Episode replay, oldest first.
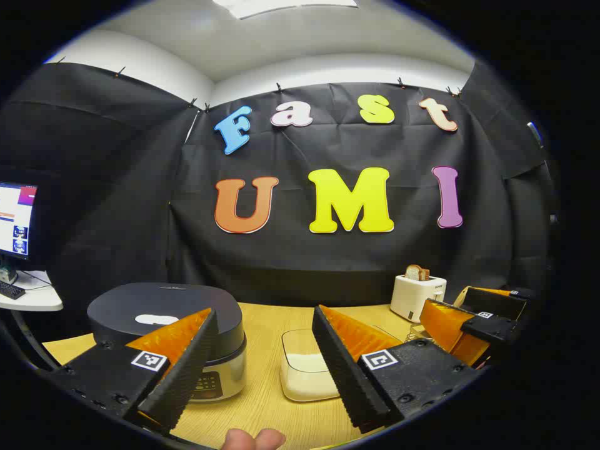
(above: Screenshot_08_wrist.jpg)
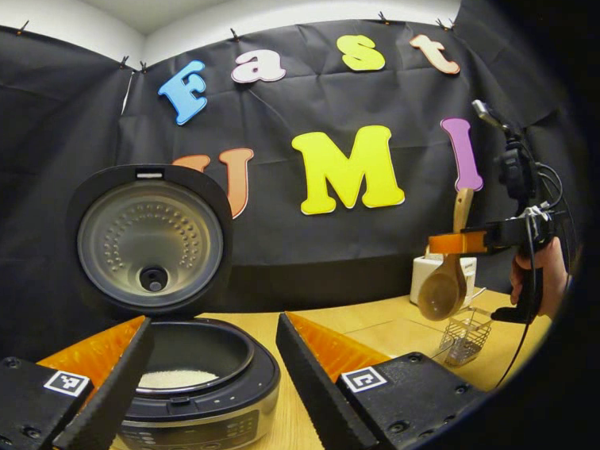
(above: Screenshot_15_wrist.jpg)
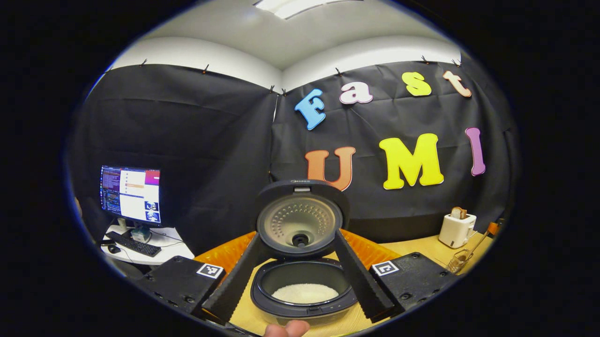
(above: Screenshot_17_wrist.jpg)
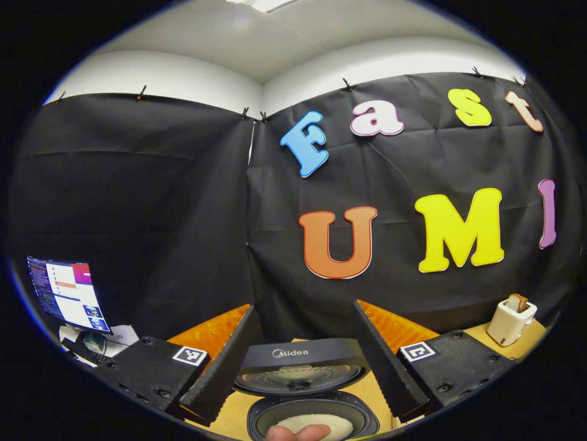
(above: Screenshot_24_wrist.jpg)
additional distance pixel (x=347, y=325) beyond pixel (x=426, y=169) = 12.5 centimetres
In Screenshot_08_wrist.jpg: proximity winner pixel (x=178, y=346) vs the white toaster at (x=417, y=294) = pixel (x=178, y=346)
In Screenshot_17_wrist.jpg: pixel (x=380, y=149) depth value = 67.4 centimetres
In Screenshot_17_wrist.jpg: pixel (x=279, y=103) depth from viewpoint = 111.8 centimetres
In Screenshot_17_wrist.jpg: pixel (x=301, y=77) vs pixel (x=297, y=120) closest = pixel (x=297, y=120)
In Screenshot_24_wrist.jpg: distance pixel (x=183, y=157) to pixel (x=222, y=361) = 87.0 centimetres
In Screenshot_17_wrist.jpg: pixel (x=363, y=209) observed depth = 69.1 centimetres
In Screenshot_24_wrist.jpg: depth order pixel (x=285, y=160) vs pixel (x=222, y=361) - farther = pixel (x=285, y=160)
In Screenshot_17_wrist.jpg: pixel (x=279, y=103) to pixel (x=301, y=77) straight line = 64.3 centimetres
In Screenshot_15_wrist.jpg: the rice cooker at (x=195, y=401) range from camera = 15.0 centimetres
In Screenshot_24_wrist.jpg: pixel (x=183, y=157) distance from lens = 70.5 centimetres
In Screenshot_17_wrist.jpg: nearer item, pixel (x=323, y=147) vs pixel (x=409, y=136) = pixel (x=409, y=136)
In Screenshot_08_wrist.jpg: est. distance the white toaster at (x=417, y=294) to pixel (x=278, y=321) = 46.6 centimetres
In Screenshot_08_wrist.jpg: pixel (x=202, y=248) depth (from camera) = 82.1 centimetres
